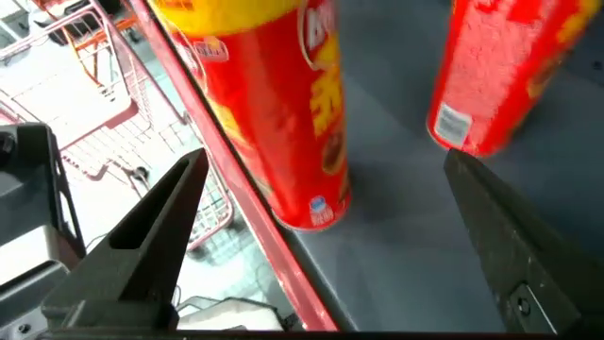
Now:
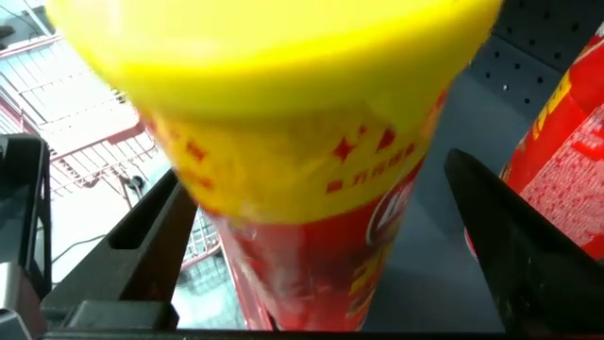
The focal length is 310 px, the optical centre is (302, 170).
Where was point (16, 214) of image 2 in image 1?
[40, 188]
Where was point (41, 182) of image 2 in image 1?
[55, 163]
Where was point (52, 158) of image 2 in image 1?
[59, 146]
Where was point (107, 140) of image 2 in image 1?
[105, 125]
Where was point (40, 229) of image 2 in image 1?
[64, 201]
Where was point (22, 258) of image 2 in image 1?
[54, 221]
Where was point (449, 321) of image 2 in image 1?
[417, 192]
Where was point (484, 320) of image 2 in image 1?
[446, 186]
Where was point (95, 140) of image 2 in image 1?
[94, 127]
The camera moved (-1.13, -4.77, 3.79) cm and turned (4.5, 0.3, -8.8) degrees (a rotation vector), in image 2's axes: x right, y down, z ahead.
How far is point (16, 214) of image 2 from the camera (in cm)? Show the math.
In image 1: (40, 188)
Lens distortion: small
Without the rotation = (40, 188) rotated by (-4.5, -0.3, 8.8) degrees = (35, 172)
Shift in y = 172 - 214 = -42 px
Pixels from centre = 172 - 170 = 2 px
Depth = (focal length · move down - pixels from centre · move ahead) / shift = (310 · (-4.77) - 2 · 3.79) / (-42) = (-1478.7 - 7.58) / (-42) = -1486.28 / (-42) = 35.4 cm
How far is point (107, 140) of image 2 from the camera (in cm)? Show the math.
In image 1: (105, 125)
Lens distortion: small
Without the rotation = (105, 125) rotated by (-4.5, -0.3, 8.8) degrees = (112, 120)
Shift in y = 120 - 140 = -20 px
Pixels from centre = 120 - 170 = -50 px
Depth = (focal length · move down - pixels from centre · move ahead) / shift = (310 · (-4.77) - (-50) · 3.79) / (-20) = (-1478.7 - (-189.5)) / (-20) = -1289.2 / (-20) = 64.5 cm
